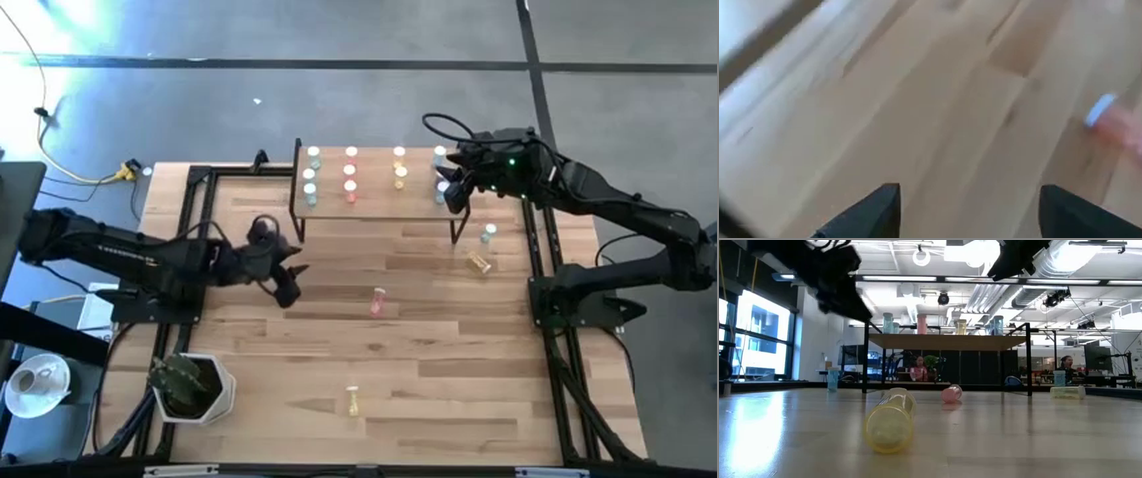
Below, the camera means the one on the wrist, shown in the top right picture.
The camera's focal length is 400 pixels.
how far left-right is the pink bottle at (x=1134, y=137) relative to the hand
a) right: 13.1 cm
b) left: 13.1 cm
a
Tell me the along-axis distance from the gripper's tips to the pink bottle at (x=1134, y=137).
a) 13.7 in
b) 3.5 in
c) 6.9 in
c
